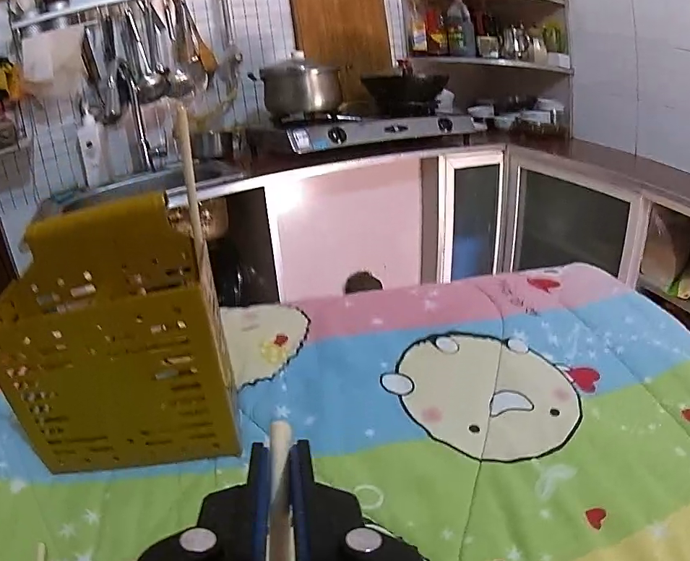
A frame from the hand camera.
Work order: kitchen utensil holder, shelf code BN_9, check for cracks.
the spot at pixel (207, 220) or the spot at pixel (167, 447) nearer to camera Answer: Measured from the camera, the closer of the spot at pixel (207, 220) and the spot at pixel (167, 447) is the spot at pixel (167, 447).
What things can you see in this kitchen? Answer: Quilt, perforated holder, wooden sticks, stove, pot, wok, sink, hanging utensils, bottles, cabinets
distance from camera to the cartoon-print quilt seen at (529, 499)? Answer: From the lens, the cartoon-print quilt seen at (529, 499) is about 9.0 inches away.
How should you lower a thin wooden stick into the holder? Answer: Upright and slowly, through the open top
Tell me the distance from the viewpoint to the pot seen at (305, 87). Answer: From where the picture was taken, the pot seen at (305, 87) is about 48.9 inches away.
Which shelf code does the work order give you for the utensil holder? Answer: BN_9
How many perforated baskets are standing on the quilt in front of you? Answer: There is one perforated basket on the quilt.
